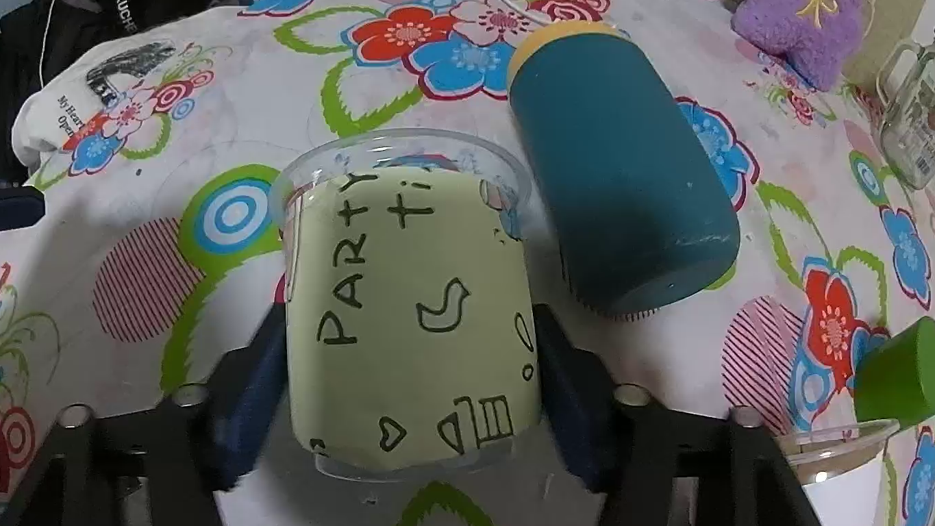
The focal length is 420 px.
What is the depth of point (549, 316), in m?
0.102
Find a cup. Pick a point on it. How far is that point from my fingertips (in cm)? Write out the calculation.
Where the fingertips would meet: at (413, 319), depth ≈ 12.9 cm
Cup: at (411, 327), depth ≈ 7.9 cm
Ahead = object depth - fingertip depth = 7.9 - 12.9 = -5.0 cm
Right of the fingertips ≈ -0.1 cm
Down from the fingertips ≈ -1.3 cm
Distance = √(ahead² + right² + down²) = √((-5.0)² + (-0.1)² + (-1.3)²) = 5.2 cm
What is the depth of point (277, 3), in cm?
28.5
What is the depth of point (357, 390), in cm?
7.5
